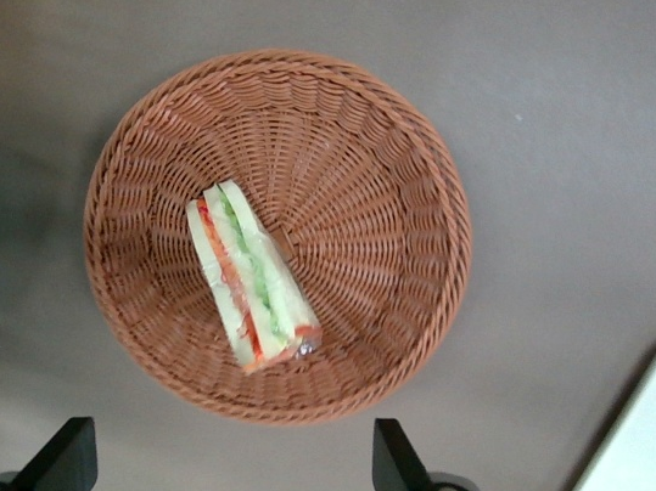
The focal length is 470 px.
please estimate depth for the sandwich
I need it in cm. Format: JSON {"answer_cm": 32.3}
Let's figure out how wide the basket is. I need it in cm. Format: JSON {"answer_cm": 29.0}
